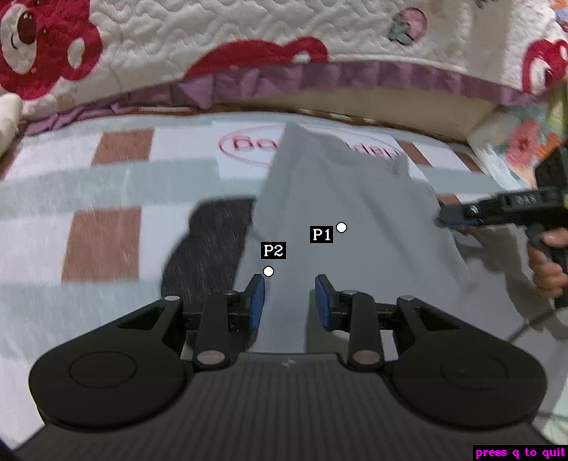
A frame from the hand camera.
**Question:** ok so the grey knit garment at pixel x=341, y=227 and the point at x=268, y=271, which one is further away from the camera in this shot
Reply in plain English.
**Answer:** Comparing the grey knit garment at pixel x=341, y=227 with the point at x=268, y=271, the object at greater depth is the grey knit garment at pixel x=341, y=227.

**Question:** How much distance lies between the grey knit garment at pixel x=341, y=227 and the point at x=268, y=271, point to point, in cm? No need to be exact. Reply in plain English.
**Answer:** The vector from the grey knit garment at pixel x=341, y=227 to the point at x=268, y=271 has a length of 8 cm.

